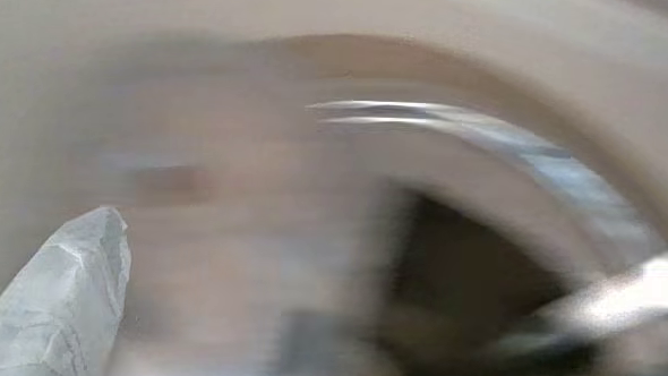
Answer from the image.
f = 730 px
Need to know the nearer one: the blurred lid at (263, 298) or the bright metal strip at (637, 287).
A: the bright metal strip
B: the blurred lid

B

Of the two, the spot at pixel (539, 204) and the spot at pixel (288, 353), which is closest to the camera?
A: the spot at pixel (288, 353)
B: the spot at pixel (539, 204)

A

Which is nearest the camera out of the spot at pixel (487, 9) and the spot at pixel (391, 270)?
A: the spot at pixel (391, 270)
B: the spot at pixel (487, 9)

A

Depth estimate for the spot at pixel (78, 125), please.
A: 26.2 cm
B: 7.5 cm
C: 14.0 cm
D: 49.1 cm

A

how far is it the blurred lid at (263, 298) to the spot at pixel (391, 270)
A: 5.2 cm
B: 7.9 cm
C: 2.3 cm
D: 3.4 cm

A

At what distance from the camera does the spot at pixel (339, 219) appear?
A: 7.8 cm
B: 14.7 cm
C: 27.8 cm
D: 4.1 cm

C

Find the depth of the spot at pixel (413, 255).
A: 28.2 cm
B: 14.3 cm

A

